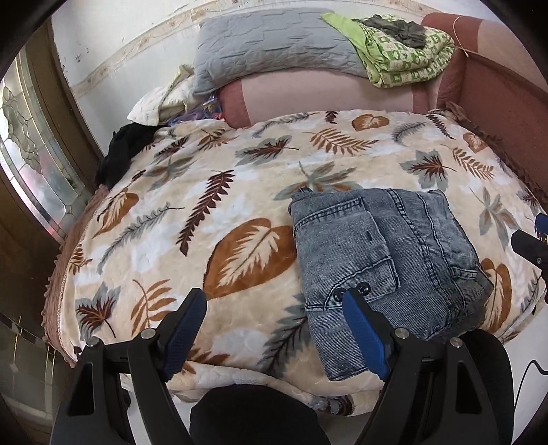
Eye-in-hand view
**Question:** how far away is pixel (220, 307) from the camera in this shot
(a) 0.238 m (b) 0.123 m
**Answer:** a

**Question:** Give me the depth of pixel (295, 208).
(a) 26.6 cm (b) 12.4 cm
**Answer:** a

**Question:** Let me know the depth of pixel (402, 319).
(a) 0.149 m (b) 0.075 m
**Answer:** a

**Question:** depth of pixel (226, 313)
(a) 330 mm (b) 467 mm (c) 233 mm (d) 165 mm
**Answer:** c

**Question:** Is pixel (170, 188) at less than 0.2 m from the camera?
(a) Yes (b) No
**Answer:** b

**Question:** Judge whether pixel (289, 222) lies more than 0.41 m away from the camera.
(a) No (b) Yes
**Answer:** a

